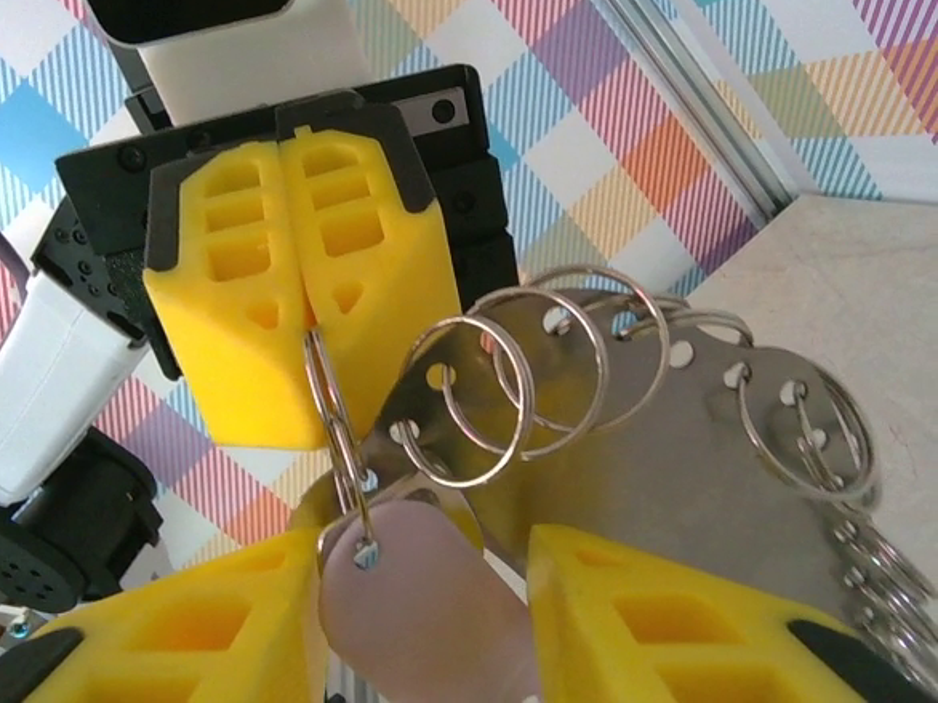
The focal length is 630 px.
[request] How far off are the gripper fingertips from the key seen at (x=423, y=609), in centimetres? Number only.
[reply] 0.9
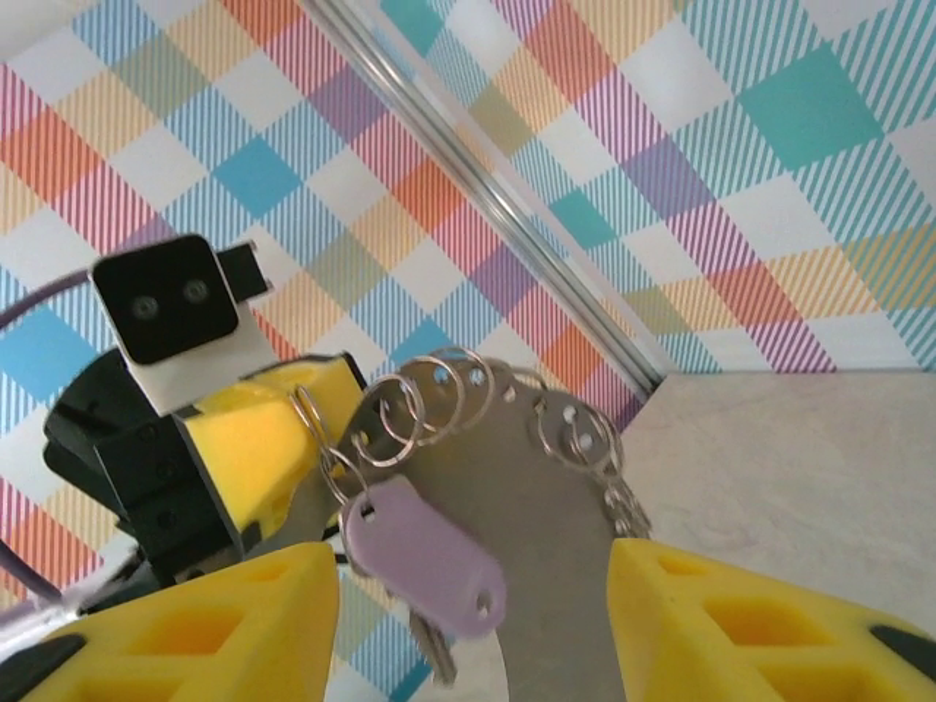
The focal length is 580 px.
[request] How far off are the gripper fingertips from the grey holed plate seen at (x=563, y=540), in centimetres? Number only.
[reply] 6.2
